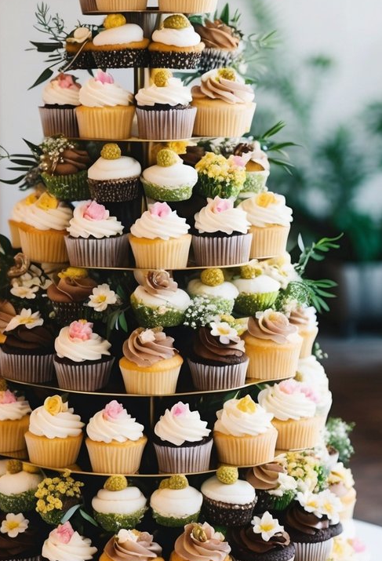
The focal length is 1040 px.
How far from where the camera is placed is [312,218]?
6.54 m

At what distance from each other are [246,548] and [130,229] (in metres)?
0.70

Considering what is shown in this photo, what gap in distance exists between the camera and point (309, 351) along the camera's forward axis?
7.92 ft

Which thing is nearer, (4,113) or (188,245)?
(188,245)

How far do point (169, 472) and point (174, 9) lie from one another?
96 centimetres

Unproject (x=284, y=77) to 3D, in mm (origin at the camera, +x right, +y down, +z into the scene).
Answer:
(592, -1286, 6527)

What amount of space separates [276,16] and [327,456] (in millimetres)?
4986

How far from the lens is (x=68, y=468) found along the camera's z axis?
7.10ft

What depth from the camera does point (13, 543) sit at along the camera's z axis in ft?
7.15

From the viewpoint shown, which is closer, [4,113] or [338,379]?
[338,379]

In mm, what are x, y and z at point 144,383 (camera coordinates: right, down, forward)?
(-94, 208, 2115)

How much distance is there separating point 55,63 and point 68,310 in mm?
560

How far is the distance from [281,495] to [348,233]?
4202 millimetres

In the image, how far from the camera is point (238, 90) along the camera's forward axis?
2213 mm

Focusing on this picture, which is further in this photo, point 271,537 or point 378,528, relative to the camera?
point 378,528

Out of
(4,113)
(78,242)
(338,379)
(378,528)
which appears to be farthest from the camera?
(4,113)

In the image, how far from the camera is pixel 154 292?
82.8 inches

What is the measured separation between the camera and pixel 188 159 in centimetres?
224

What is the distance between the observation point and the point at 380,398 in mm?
5276

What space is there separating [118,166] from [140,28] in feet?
0.99

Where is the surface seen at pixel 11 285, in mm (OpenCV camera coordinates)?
(-403, 11, 2317)

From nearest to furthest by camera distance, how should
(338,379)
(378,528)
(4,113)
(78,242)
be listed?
1. (78,242)
2. (378,528)
3. (338,379)
4. (4,113)

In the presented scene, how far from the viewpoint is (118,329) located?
2231mm
